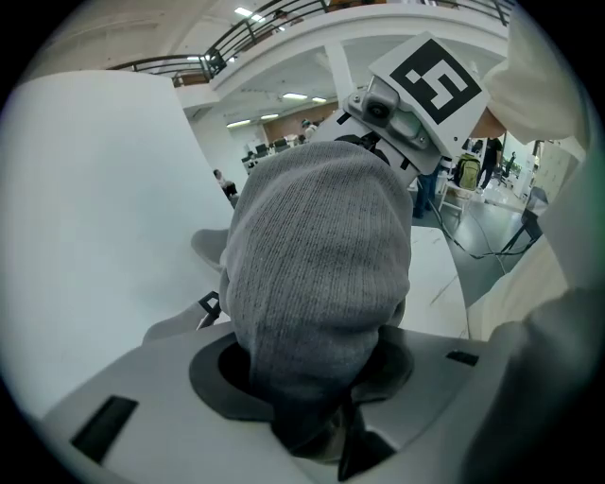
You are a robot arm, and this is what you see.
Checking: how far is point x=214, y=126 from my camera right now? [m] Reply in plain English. Point x=214, y=126 is at a depth of 3.341 metres.
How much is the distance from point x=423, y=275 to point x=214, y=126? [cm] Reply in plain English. Straight-line distance, point x=423, y=275 to point x=214, y=126: 578.2 centimetres.
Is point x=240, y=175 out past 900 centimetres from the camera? No
